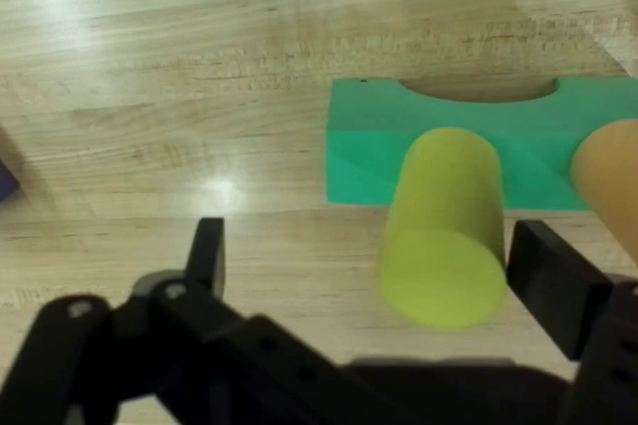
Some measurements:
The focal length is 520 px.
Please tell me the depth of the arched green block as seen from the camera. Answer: 210 millimeters
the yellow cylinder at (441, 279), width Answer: 35 millimeters
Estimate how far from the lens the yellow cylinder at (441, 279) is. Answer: 154 millimeters
